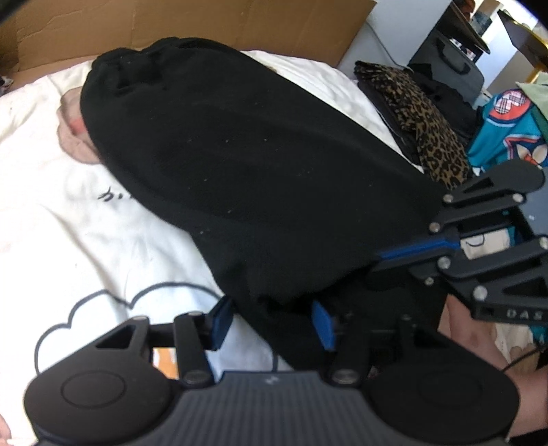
(1) what depth is the spot at (123,137) at
Solution: 0.185 metres, roughly.
(2) distance camera the spot at (256,375)
Solution: 0.062 metres.
(3) Check which of the spot at (119,205) and the spot at (310,158) is farther from the camera.
Solution: The spot at (310,158) lies farther out.
(4) Camera-to-spot at (94,137) range?
Solution: The spot at (94,137) sits about 0.181 metres away.
(5) Measure the spot at (256,375) to the spot at (94,137), straight line.
Solution: Best guess: 0.243 metres.
(6) From where this photo was taken, how far away is the spot at (191,154)?
Solution: Close to 0.199 metres.
(7) How far off is the spot at (191,154) from the spot at (150,146)?
Solution: Roughly 0.037 metres in a straight line.
